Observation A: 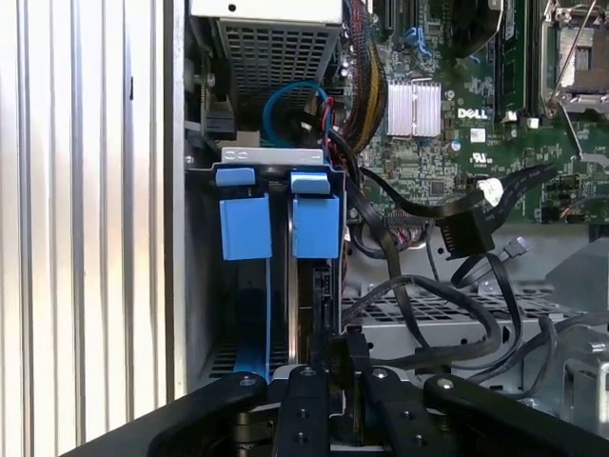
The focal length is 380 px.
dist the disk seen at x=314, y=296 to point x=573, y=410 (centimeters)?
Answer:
Around 15.2 cm
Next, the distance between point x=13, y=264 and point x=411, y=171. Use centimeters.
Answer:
Around 33.3 cm
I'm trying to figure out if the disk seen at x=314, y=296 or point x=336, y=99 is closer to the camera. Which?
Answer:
The disk seen at x=314, y=296
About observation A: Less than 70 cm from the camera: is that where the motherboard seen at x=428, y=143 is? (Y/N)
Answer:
Y
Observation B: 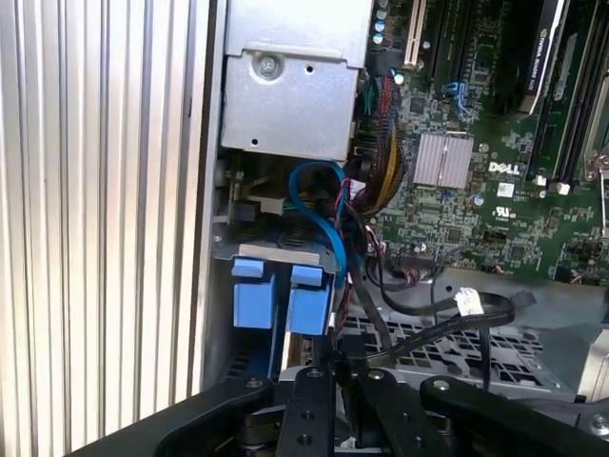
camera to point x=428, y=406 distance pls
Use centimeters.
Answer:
Around 10.3 cm
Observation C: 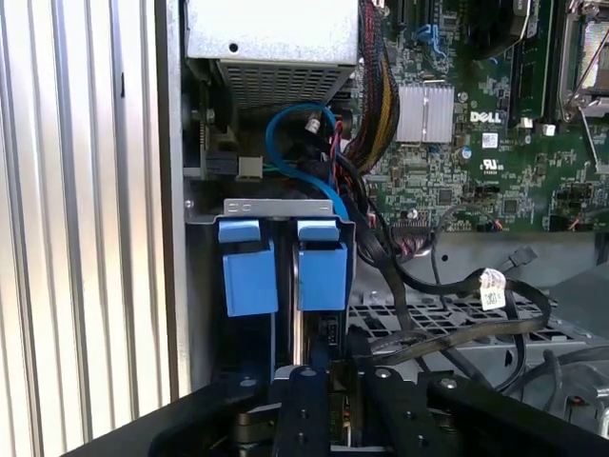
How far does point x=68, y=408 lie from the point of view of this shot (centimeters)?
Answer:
Around 31.5 cm
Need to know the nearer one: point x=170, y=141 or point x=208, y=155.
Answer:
Point x=170, y=141
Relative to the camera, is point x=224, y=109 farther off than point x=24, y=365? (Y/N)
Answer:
N
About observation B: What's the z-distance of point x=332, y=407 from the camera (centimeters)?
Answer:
Around 9.6 cm
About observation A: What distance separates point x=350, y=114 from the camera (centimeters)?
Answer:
Around 23.6 cm
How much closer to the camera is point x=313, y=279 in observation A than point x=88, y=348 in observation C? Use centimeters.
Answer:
13.9 cm
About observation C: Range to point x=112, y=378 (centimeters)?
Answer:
Around 31.6 cm
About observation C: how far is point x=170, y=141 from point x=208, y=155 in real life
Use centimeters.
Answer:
Around 3.1 cm
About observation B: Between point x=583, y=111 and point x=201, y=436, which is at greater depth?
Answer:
Point x=583, y=111
